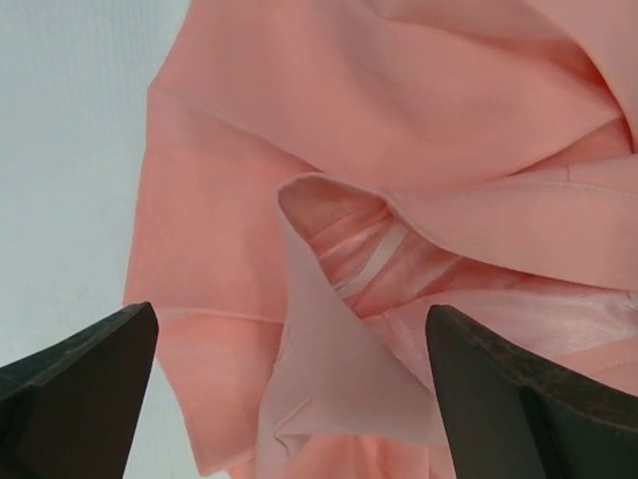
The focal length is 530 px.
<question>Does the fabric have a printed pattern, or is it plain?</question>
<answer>It looks plain, in a single pinkish color with no print.</answer>
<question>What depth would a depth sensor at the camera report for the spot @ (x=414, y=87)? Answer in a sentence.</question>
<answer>The camera depth at the spot @ (x=414, y=87) is 10.1 inches.</answer>
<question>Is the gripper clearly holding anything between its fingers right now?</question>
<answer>No, its fingers are apart over the fabric</answer>
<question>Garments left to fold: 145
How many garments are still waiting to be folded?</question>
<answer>145 garments</answer>
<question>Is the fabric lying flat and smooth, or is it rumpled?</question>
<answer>Rumpled, with loose folds</answer>
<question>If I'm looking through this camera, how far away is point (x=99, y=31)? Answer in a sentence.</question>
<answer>From the viewpoint of this photo, point (x=99, y=31) is 10.2 inches away.</answer>
